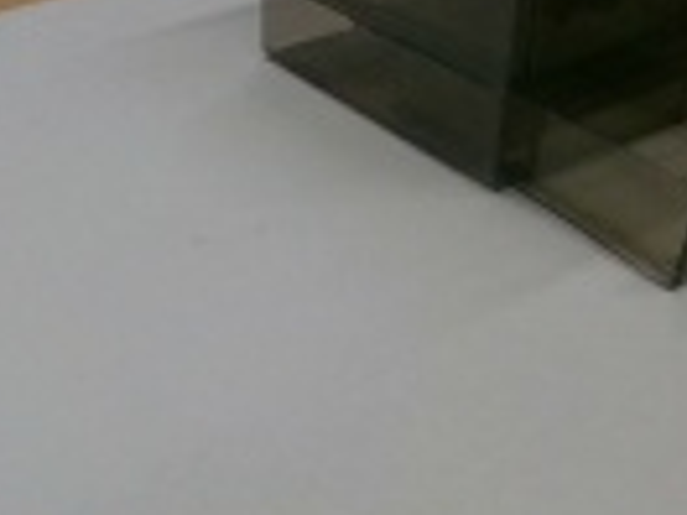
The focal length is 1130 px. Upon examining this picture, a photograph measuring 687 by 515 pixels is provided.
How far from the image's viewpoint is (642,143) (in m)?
0.407

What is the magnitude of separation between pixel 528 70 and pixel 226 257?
10.8cm

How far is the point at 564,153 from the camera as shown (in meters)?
0.361

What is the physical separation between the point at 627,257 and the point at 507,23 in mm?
78

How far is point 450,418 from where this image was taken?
288 mm

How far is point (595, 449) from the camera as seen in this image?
0.280 m

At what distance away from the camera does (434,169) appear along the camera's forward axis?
15.55 inches

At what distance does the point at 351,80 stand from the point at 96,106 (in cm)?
9.7

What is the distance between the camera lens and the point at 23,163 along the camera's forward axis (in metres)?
0.394

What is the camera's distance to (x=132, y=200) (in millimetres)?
376

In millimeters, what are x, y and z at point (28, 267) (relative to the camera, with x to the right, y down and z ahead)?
(-97, 3, 341)

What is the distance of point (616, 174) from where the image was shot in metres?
0.346

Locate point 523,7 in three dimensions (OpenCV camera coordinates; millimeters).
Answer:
(51, -72, 346)

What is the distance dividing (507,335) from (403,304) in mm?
31

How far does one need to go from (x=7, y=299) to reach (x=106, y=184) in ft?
0.231

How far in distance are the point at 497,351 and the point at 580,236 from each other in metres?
0.066

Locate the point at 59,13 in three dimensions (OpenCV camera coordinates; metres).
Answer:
(-0.127, -0.108, 0.507)

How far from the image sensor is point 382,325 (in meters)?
0.320
